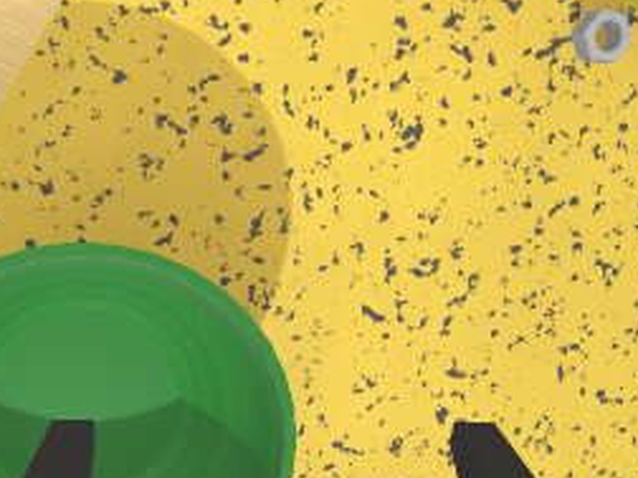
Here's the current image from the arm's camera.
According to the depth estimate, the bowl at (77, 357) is 22 cm from the camera.
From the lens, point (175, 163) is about 22 cm away.
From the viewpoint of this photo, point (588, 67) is 25 cm away.
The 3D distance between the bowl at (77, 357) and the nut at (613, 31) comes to 17 cm.
